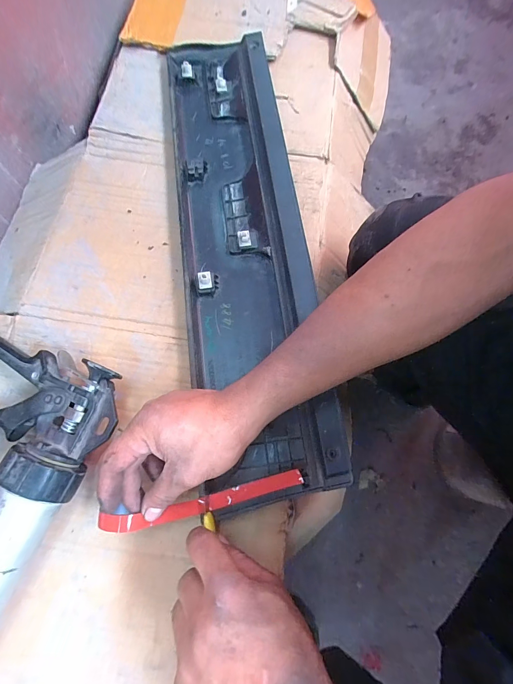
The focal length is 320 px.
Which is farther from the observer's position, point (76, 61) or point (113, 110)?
point (76, 61)

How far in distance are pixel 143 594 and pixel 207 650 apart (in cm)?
11.7

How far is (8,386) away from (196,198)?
0.986 ft

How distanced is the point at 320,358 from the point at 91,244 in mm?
310

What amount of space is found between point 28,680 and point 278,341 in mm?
358

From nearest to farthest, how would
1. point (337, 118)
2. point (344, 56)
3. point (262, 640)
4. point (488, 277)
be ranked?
point (262, 640) < point (488, 277) < point (337, 118) < point (344, 56)

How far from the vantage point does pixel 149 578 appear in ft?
0.94

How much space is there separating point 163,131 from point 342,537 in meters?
0.74

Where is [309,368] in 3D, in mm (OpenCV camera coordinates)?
(41, 20, 245)

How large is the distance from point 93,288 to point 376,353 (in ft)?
1.03

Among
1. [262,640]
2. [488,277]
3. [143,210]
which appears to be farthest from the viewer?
[143,210]

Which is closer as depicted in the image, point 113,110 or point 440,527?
point 113,110

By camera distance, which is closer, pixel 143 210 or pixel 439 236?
pixel 439 236

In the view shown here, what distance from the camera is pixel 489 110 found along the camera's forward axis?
102.1cm

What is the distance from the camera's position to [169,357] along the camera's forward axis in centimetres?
34.7

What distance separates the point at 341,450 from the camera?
0.29m

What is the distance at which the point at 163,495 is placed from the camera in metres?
0.26

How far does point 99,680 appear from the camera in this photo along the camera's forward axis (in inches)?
10.36

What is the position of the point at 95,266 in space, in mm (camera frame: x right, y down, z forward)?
(-190, -89, 376)

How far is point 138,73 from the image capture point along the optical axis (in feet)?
1.52

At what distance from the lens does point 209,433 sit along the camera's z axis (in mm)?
246

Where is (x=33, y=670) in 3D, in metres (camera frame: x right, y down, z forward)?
(-0.185, 0.273, 0.266)

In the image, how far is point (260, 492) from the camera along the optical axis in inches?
11.57
